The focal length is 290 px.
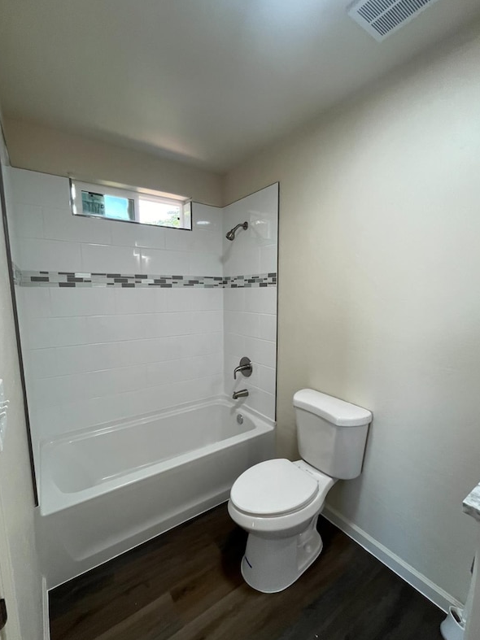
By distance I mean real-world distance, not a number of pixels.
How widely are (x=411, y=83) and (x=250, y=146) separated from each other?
971mm

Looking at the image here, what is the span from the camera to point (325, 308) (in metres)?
1.65

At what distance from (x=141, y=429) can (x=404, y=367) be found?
1778 mm

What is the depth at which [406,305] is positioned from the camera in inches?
50.9

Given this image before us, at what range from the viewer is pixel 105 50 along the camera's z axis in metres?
1.18

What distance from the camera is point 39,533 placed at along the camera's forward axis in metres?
1.23

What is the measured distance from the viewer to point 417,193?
125 centimetres

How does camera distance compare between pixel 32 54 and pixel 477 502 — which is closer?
pixel 477 502

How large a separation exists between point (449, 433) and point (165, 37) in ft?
6.33

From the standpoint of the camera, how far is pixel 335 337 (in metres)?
1.60

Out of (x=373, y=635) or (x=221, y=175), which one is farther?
(x=221, y=175)

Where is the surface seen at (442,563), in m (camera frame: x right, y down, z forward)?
(0.89, 1.07, 1.22)

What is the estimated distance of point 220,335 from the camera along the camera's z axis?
2532 mm

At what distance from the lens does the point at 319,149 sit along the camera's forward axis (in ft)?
5.39

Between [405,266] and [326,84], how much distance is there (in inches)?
36.8

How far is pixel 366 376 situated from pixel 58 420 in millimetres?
1896

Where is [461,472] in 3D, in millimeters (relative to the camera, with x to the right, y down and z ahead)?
(900, 621, 1143)

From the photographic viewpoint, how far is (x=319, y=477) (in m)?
1.47

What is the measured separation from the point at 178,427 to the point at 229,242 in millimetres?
1550

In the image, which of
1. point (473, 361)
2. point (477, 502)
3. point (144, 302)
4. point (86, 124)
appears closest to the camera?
point (477, 502)

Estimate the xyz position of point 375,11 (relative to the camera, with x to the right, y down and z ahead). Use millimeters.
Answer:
(469, -1063, 1037)

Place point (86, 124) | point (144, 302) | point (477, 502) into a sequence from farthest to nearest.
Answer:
point (144, 302) > point (86, 124) > point (477, 502)
